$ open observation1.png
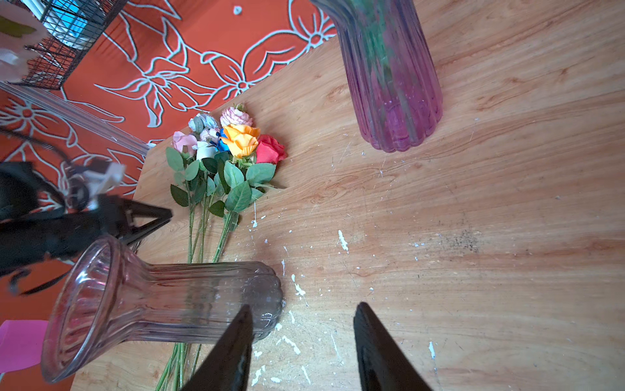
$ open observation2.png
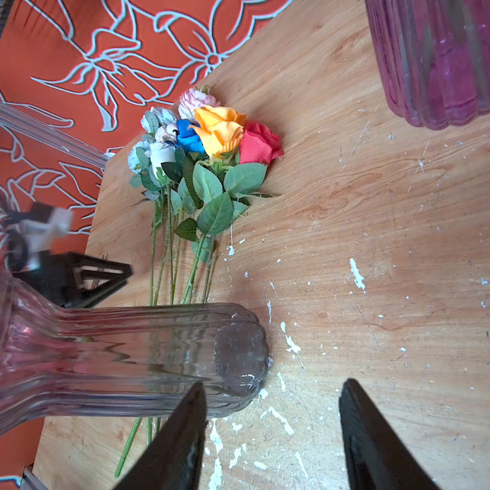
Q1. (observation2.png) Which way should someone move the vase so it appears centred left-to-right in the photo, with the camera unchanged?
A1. Left.

